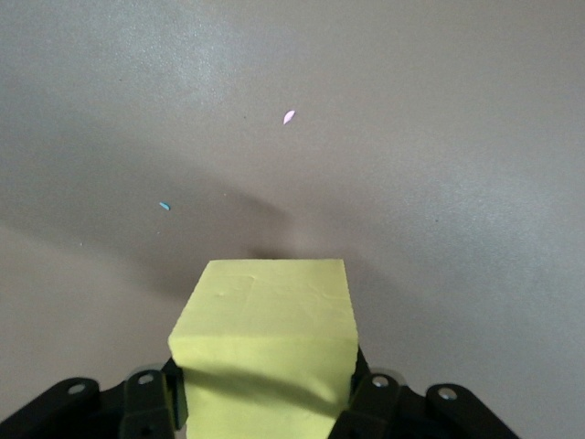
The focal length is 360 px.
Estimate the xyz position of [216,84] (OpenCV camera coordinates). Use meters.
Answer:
(-0.045, -0.078, 0.199)

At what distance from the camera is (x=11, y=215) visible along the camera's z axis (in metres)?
0.217

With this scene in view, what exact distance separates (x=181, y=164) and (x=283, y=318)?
0.128 meters

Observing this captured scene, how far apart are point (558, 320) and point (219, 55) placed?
276mm

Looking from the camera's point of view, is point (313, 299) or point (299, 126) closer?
point (313, 299)

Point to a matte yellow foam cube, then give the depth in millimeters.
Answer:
(265, 343), 113 millimeters

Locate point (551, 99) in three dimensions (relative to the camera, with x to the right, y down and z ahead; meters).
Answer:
(0.148, -0.071, 0.202)

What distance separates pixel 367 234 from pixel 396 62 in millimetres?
101

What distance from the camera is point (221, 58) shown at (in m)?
0.196

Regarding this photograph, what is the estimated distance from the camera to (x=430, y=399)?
105 millimetres

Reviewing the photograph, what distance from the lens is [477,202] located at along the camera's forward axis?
0.713ft

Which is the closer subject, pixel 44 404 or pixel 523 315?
pixel 44 404

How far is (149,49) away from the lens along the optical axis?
19.4cm

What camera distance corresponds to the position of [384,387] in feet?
0.363

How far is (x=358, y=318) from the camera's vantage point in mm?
237

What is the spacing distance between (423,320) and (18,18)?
11.69 inches

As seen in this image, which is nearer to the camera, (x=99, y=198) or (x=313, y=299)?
(x=313, y=299)

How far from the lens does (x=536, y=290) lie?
23.3cm
